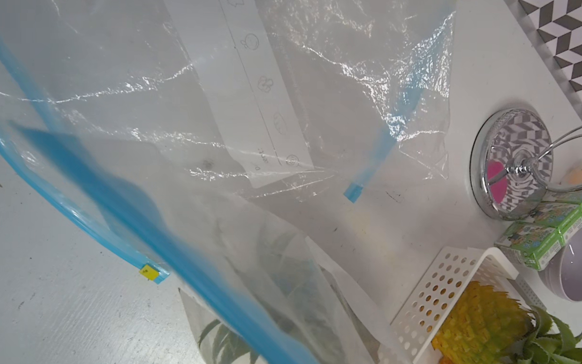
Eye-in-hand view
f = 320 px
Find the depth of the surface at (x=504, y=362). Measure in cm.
27.0
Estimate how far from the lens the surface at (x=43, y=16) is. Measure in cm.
28.4
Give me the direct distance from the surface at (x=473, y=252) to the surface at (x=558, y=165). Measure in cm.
25.1
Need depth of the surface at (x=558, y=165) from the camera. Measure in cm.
44.9
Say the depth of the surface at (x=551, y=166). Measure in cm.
42.1
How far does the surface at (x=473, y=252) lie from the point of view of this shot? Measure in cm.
34.2
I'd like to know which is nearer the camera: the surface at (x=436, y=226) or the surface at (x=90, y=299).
surface at (x=90, y=299)
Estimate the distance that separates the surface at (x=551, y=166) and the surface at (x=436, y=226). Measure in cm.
19.9
